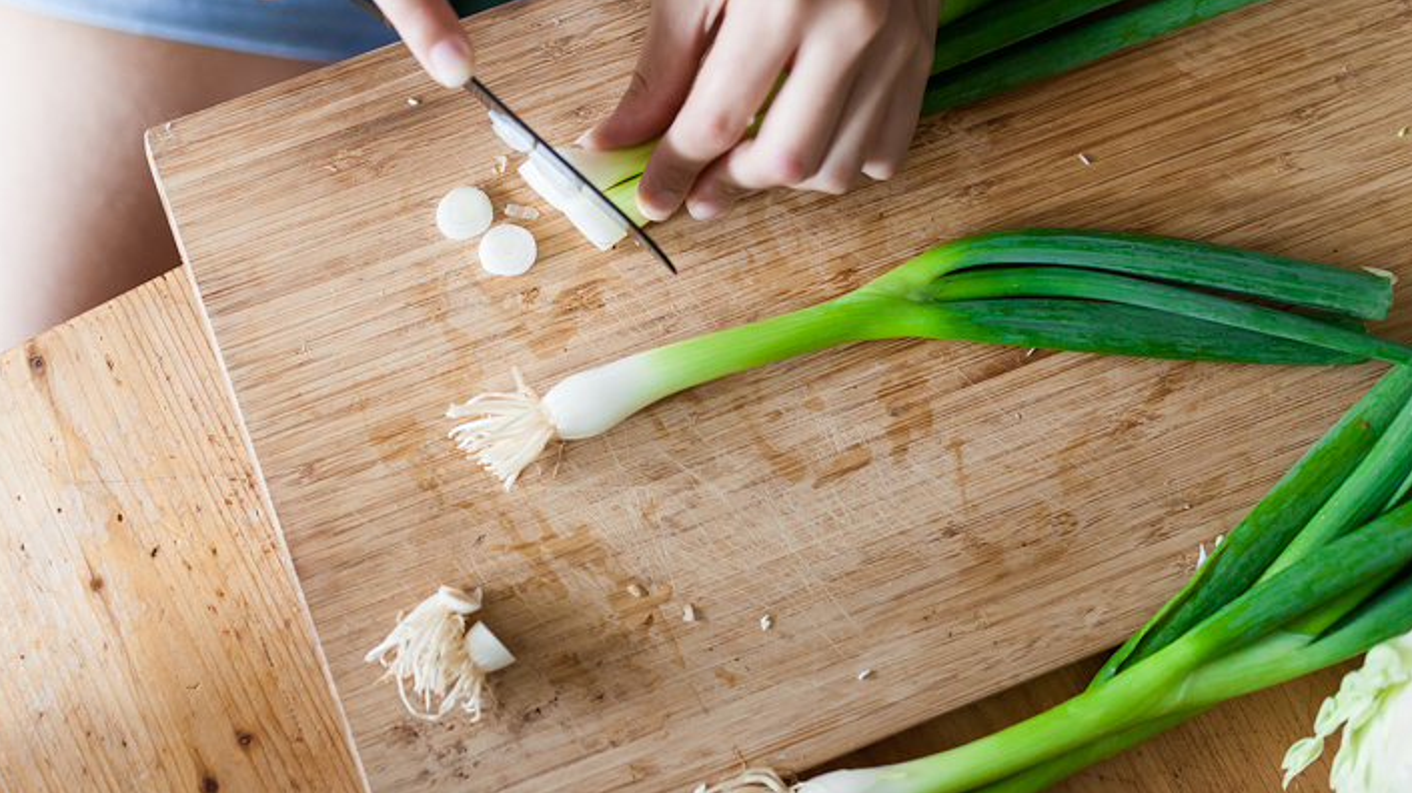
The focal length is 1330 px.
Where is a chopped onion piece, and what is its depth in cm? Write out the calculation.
Location: (571, 203)
Opposite edges: (523, 163), (617, 241)
Size in the image = sqrt((617 - 523)^2 + (241 - 163)^2) = 122 px
Actual size: about 4.1 cm
Distance = focal length * actual size / size in the image = 1330 * 4.1 / 122 = 44.7 cm
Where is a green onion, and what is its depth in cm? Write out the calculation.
Location: (980, 309)
Opposite edges: (451, 413), (1380, 277)
Size in the image = sqrt((1380 - 451)^2 + (413 - 277)^2) = 939 px
Actual size: about 31.2 cm
Distance = focal length * actual size / size in the image = 1330 * 31.2 / 939 = 44.2 cm
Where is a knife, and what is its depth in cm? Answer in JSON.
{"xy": [471, 87], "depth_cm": 39.5}
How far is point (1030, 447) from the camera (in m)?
0.453
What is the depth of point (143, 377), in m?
0.459
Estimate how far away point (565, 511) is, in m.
0.444
